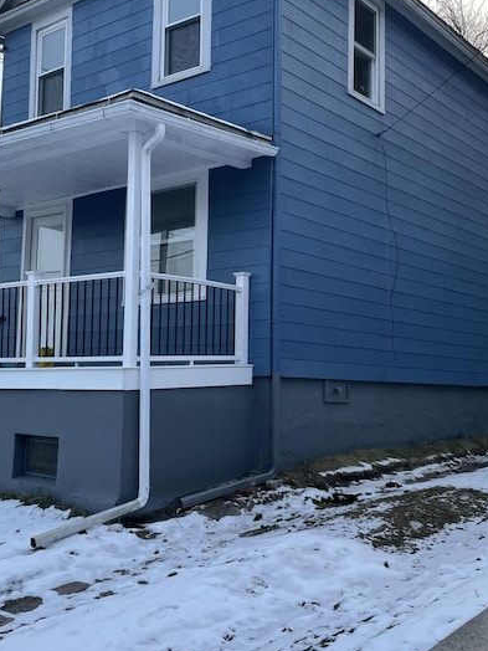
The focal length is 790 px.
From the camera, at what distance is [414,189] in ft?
34.4

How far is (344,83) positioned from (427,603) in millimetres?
6599

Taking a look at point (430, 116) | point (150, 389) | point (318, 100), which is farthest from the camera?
point (430, 116)

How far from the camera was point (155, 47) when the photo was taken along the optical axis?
9.52 metres

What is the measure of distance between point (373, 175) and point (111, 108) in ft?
13.4

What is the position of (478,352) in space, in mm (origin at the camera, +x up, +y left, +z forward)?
(-400, -3538, 11919)

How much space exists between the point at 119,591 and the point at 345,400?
4667mm

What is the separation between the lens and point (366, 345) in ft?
30.8

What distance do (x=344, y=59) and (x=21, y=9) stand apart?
15.8 ft

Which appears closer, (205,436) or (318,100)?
(205,436)

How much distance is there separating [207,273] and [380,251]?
94.7 inches

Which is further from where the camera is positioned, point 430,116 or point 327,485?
point 430,116

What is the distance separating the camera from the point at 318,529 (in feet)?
20.0

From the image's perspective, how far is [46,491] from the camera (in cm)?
717

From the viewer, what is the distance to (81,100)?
33.9 feet

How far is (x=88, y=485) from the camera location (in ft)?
22.3

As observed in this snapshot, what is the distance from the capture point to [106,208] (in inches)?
380

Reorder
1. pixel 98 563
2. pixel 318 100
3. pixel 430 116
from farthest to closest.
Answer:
pixel 430 116 > pixel 318 100 > pixel 98 563

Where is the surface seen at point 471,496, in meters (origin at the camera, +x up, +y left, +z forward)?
(-1.63, -2.17, 7.58)

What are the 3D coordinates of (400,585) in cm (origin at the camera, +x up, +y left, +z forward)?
(-156, -94, 478)

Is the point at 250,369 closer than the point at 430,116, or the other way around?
the point at 250,369

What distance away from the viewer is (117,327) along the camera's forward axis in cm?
903

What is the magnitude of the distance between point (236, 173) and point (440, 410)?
4685 mm
